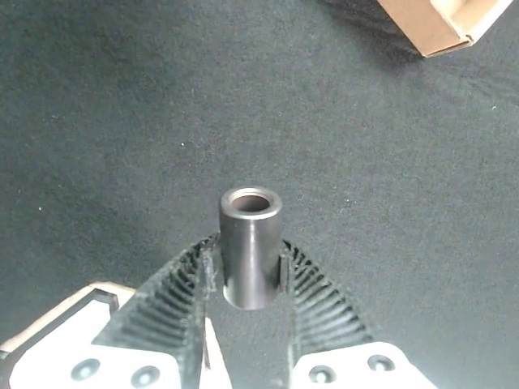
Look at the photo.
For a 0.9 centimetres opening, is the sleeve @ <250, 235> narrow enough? no
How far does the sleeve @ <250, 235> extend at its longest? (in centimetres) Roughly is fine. around 4 centimetres
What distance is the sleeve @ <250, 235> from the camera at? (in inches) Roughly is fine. Looks like 4 inches.
